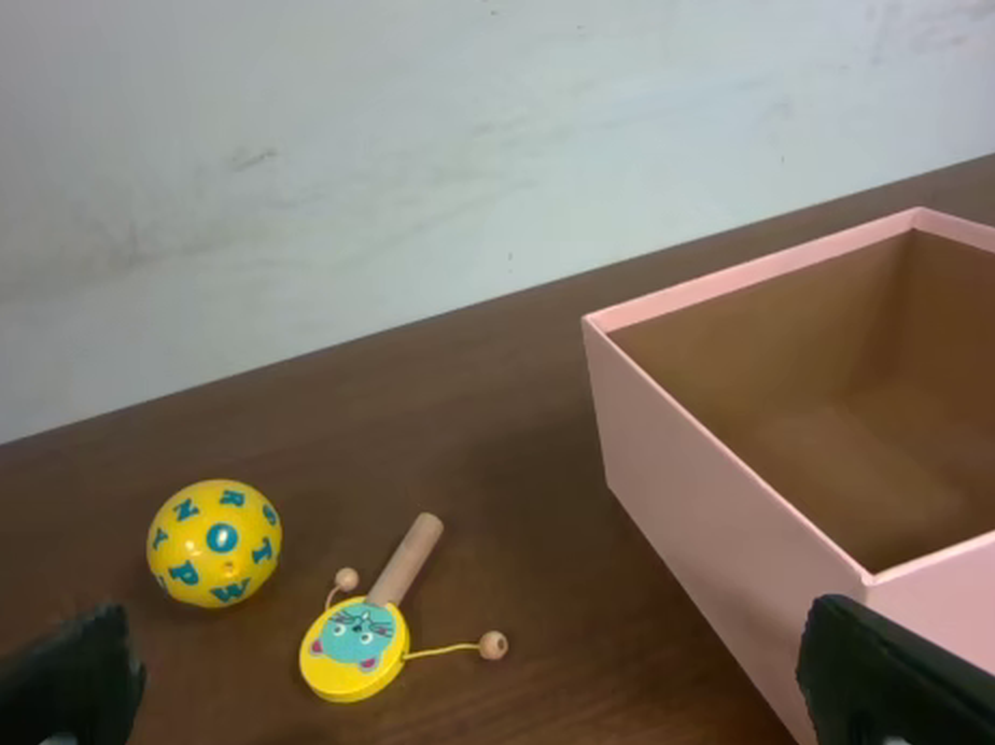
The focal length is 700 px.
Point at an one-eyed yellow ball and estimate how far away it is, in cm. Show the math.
Location: (218, 526)
Endpoints: (147, 543), (281, 543)
Apparent size = 281 - 147 = 134 px
Actual size ≈ 6.2 cm
Depth = focal length * actual size / apparent size = 700 * 6.2 / 134 = 32.4 cm
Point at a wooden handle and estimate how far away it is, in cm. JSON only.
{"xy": [410, 558], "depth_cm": 34.6}
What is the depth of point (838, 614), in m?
0.087
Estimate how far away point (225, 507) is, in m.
0.337
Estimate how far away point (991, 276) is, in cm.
31.4
